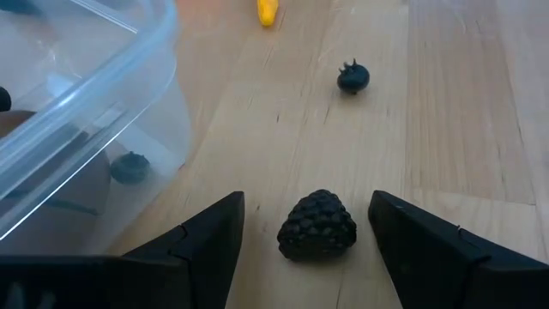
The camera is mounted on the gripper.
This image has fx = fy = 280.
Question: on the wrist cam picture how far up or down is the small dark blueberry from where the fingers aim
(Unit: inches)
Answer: 1.8 inches up.

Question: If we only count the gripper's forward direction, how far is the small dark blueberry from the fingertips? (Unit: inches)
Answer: 1.7 inches.

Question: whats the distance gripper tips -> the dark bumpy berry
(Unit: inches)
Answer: 0.6 inches.

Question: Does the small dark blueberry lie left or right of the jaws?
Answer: Right.

